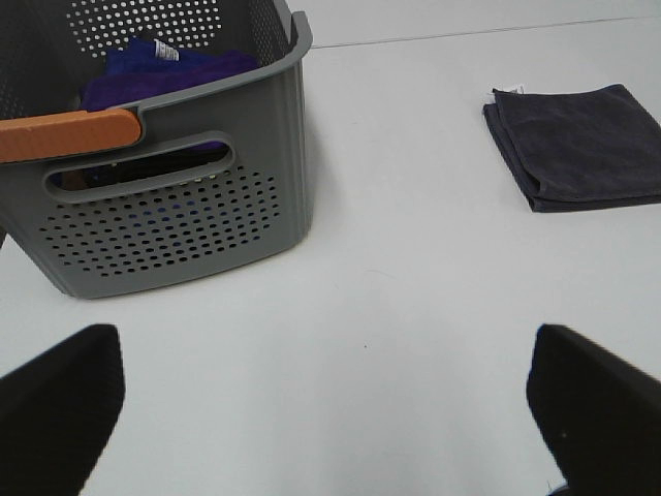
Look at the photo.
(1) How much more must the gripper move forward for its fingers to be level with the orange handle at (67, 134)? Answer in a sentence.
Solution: Measured along the approach axis, the fingertips are short of the orange handle at (67, 134) by 7.3in.
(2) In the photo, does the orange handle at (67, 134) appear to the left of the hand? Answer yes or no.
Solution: Yes.
